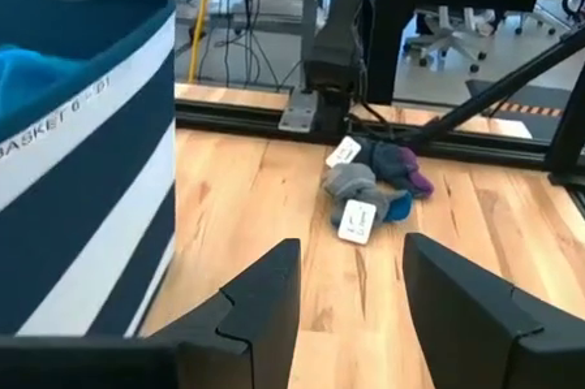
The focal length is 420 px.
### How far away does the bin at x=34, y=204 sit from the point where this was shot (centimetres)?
approx. 18.7 cm

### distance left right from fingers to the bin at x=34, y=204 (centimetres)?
left: 13.6 cm

